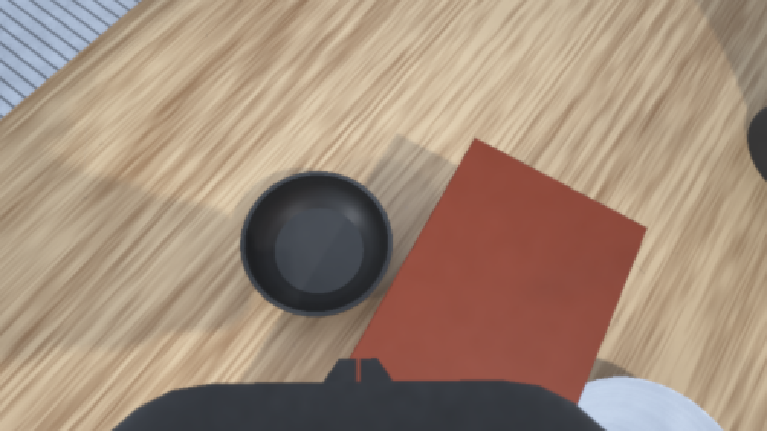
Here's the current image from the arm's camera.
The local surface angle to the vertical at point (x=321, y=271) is 90°.
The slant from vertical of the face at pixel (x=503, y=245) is 90°.
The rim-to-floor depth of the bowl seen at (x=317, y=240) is 0.021 meters.
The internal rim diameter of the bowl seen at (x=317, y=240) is 0.085 meters.
